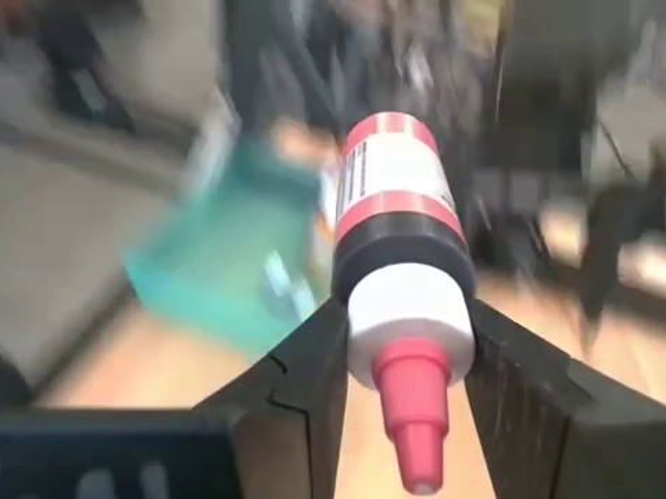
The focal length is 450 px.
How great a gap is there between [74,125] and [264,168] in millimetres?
1854

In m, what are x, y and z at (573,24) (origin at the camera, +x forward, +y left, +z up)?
(0.199, -0.111, 0.104)

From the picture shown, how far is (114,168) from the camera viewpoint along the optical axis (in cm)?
186.0

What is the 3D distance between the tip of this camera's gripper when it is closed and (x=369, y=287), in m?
0.02

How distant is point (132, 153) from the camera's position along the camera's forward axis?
197.3cm

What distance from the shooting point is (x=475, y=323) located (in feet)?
0.29

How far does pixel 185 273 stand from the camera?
0.47 m

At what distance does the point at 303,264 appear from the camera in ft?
1.72

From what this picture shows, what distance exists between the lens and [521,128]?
0.23m

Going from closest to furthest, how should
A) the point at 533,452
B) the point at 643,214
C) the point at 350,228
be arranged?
1. the point at 533,452
2. the point at 350,228
3. the point at 643,214

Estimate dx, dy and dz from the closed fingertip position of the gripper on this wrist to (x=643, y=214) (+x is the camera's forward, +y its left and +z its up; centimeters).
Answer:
(10.7, -14.0, 3.5)

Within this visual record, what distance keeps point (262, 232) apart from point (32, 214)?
4.561ft

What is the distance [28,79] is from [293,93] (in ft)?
7.55

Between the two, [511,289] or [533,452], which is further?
[511,289]

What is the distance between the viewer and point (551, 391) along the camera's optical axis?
0.202 feet

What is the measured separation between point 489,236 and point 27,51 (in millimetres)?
2763

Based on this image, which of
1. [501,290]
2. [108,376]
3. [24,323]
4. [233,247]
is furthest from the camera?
[24,323]

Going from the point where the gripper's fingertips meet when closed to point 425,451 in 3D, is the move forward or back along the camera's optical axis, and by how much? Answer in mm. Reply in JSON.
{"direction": "back", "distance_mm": 37}

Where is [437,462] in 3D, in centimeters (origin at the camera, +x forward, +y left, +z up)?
(7.2, -1.7, -3.4)

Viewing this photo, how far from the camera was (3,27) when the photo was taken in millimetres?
2306

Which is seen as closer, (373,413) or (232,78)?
(373,413)

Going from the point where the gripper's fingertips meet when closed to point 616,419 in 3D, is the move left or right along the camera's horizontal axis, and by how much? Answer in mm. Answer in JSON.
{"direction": "right", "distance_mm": 20}

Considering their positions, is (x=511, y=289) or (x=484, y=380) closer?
(x=484, y=380)

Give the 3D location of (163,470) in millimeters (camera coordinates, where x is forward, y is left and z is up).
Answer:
(35, 13, -17)

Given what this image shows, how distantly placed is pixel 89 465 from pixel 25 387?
39.5 cm

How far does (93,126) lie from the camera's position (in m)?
2.06

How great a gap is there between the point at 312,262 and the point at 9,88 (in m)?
2.31
